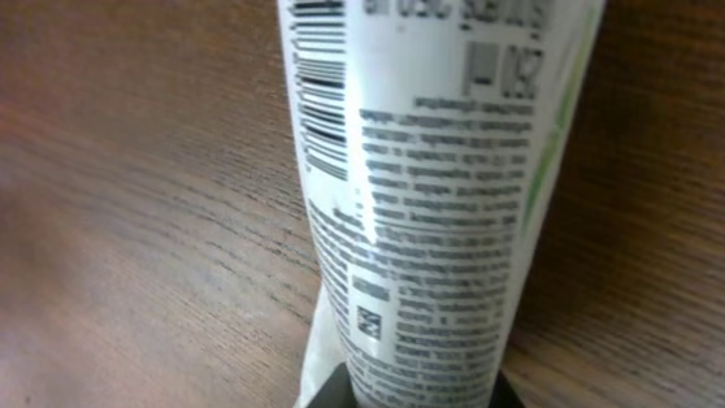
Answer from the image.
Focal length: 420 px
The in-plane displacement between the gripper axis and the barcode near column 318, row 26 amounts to 13 mm to the left and 73 mm up.
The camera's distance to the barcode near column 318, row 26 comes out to 58 mm.
